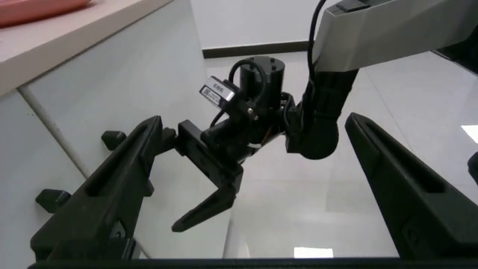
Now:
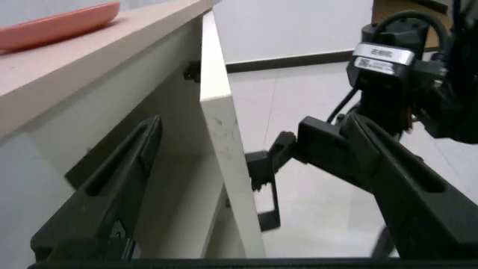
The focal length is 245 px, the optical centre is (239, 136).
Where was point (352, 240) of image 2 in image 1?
[322, 213]
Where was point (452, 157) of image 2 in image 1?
[417, 139]
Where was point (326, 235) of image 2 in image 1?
[300, 208]
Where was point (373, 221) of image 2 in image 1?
[342, 196]
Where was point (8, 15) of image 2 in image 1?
out of view
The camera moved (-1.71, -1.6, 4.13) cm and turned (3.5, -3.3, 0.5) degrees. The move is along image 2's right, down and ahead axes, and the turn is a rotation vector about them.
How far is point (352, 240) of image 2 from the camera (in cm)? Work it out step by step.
Same point in image 1: (322, 213)
Lens distortion: small
Corrected for the turn = (322, 213) rotated by (-3.5, 3.3, -0.5) degrees = (341, 231)
Parallax in x = 341 − 352 = -11 px
Pixels from centre = 341 − 239 = 102 px
Depth = (focal length × move right − pixels from centre × move ahead) ÷ parallax = (245 × (-1.71) − 102 × 4.13) ÷ (-11) = (-418.95 − 421.26) ÷ (-11) = -840.21 ÷ (-11) = 76.4 cm
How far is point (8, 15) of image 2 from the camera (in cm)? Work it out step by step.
Same point in image 1: out of view, so can't triangulate
Estimated depth ≈ 70.7 cm
